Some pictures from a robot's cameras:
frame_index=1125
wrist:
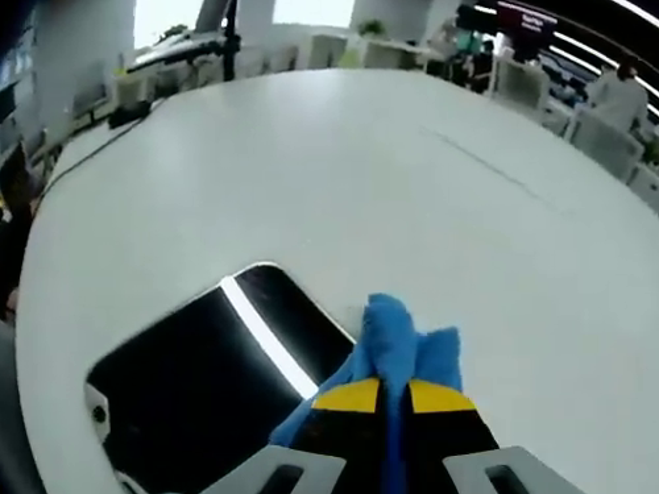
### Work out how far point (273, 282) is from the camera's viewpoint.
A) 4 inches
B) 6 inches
B)

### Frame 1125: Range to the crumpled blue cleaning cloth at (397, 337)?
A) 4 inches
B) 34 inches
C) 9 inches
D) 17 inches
A)

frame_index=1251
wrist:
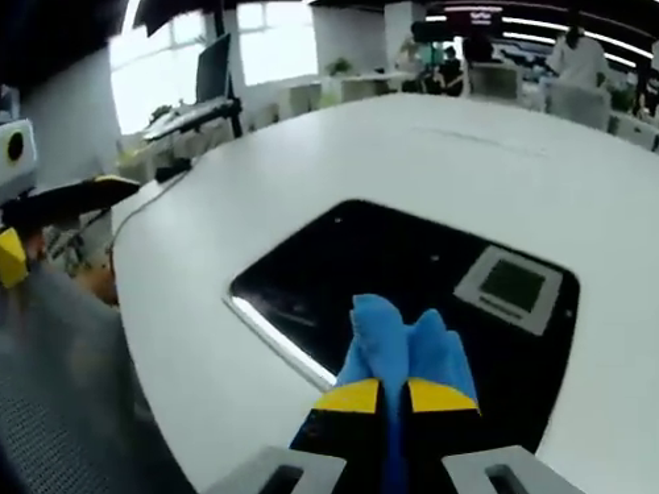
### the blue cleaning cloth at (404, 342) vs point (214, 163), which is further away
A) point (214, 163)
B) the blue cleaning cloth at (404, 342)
A)

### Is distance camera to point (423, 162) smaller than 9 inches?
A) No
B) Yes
A)

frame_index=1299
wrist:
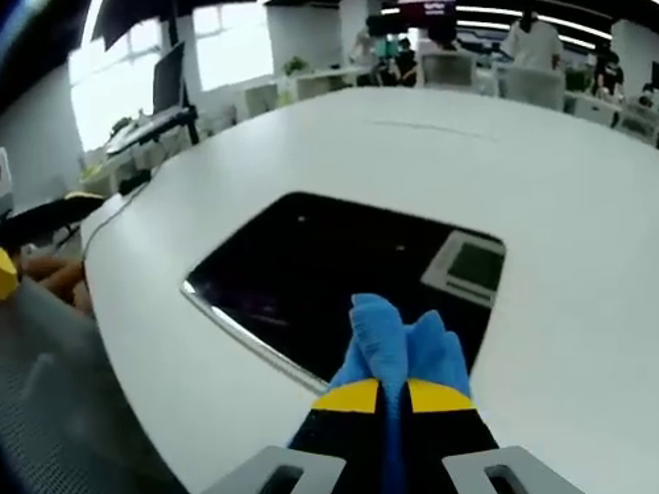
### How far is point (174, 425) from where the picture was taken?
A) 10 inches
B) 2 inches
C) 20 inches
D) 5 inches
D)

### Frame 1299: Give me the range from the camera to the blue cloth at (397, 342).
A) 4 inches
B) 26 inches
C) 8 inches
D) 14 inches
A)

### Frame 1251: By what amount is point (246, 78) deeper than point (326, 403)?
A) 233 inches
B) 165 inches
B)

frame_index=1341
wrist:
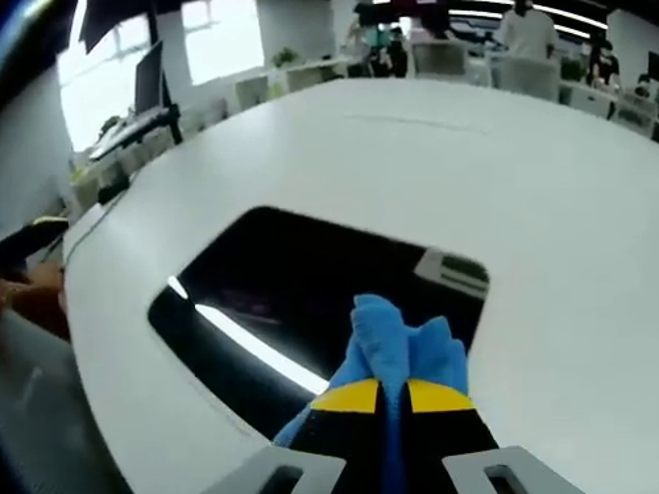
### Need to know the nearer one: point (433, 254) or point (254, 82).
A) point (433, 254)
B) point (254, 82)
A)

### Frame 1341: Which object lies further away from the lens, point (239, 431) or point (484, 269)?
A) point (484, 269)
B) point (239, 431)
A)

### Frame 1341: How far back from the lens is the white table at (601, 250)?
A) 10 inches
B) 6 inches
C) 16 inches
B)

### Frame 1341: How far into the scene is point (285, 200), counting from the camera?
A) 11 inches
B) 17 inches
A)

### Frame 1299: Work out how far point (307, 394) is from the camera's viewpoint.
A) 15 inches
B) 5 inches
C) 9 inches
B)

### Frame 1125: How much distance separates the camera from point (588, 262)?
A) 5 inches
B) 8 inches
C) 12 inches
B)

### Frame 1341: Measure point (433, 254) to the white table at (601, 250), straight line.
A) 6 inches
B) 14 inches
A)

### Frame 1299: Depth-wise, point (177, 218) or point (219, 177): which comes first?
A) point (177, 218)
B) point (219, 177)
A)

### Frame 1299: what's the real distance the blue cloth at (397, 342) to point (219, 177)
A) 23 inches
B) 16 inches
B)

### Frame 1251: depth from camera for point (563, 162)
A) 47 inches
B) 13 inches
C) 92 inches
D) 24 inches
B)

